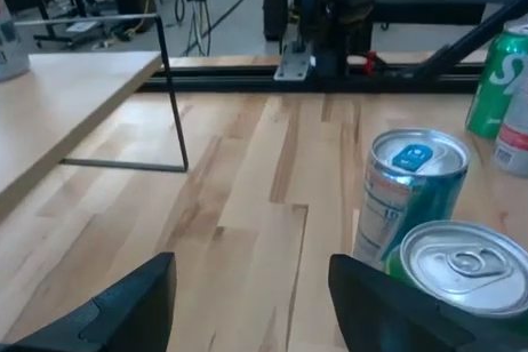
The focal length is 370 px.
In a NumPy image array indexed as img[row, col] with row 0 at the top, is the row index of the lid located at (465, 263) larger than that of the blue pull-tab?
[A] yes [B] no
A

Sorting the image centre and the blue pull-tab by x ascending, which comes first, the centre or the object?
[A] the object [B] the centre
B

If I slice the image with a vertical cut through the gripper, which piece, left or right, would not contain the lid?
[A] right [B] left
B

